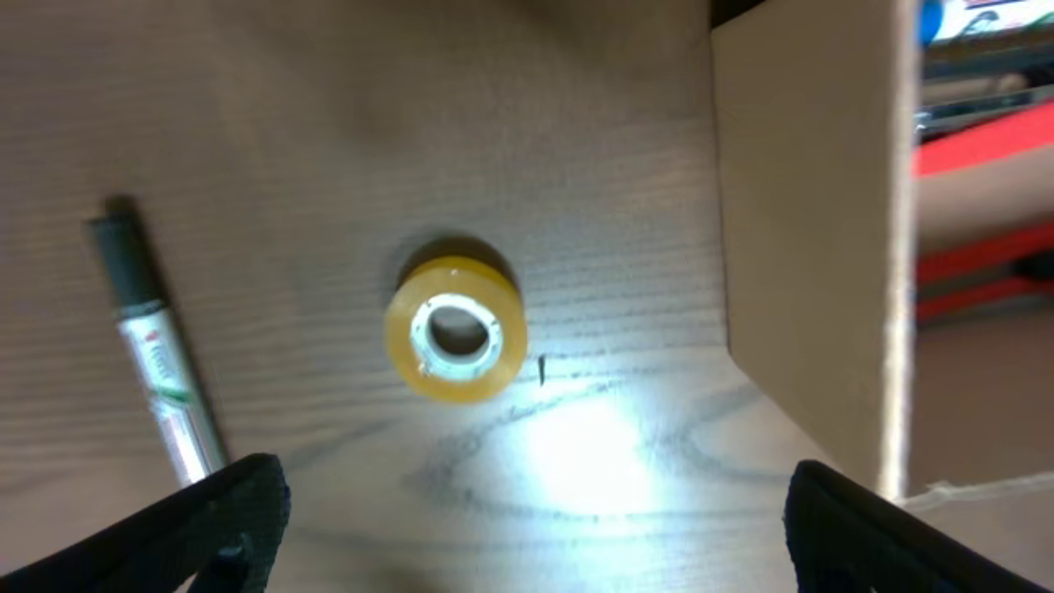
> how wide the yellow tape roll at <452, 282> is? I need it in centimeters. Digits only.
5.3
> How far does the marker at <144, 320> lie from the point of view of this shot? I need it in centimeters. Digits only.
20.0
